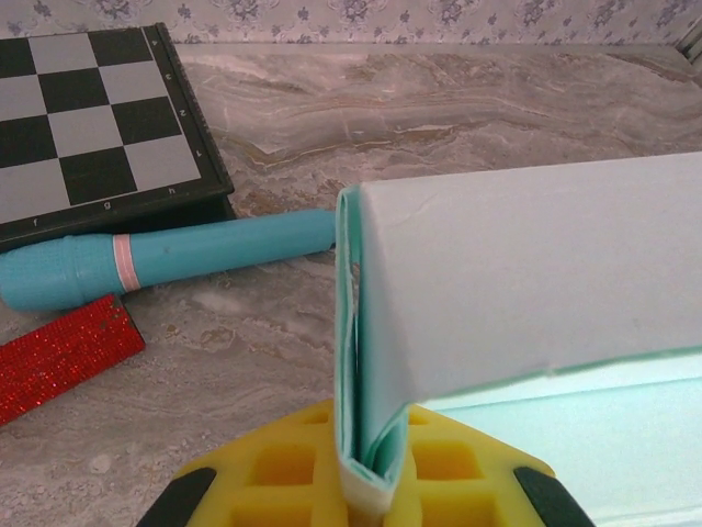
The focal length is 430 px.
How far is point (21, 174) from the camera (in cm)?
26.8
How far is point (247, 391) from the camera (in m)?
0.276
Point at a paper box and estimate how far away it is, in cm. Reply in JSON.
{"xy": [516, 276], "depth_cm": 6.0}
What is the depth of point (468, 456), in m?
0.067
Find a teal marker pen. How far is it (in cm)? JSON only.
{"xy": [166, 258], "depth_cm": 27.0}
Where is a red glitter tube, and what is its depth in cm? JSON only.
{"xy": [60, 351], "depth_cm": 22.9}
